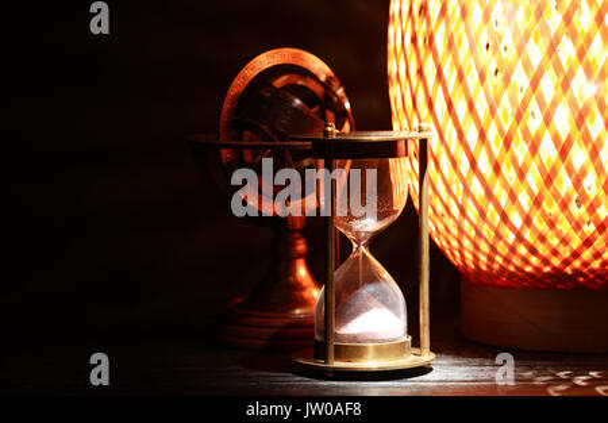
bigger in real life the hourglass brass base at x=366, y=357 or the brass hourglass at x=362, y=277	The brass hourglass.
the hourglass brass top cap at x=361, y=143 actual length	0.1 m.
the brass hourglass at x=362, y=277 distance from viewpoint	1.3 m.
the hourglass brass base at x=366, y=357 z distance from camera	1.3 m.
